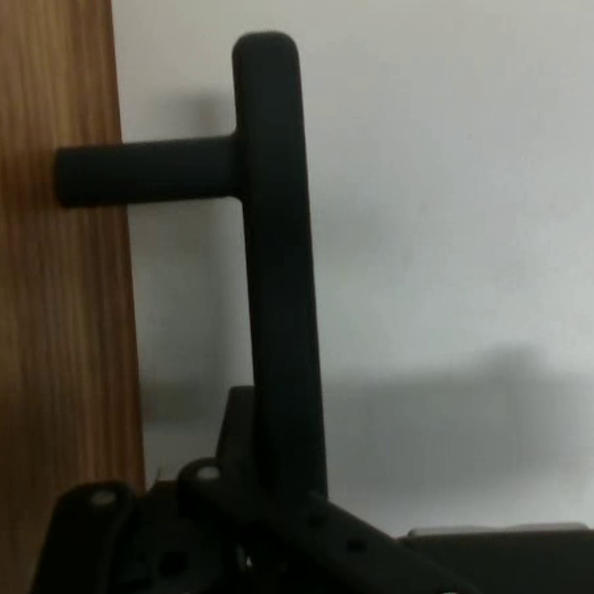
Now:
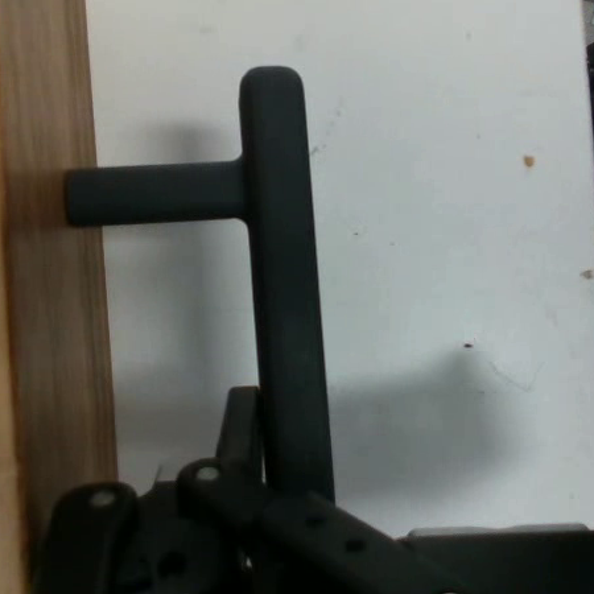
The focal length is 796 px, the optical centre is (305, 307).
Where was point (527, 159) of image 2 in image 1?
out of view
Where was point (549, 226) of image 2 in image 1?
out of view
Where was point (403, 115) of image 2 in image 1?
out of view
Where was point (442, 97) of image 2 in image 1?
out of view
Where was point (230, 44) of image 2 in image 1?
out of view
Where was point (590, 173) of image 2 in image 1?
out of view
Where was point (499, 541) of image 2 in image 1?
on the gripper
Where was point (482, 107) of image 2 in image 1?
out of view
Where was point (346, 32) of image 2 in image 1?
out of view
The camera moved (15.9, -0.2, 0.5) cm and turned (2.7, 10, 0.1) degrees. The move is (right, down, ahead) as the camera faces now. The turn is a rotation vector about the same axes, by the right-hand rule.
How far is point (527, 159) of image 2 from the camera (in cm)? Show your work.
In image 1: out of view, so can't triangulate
Estimated depth ≈ 25.0 cm
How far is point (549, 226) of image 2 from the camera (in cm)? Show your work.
In image 1: out of view, so can't triangulate
Estimated depth ≈ 25.0 cm
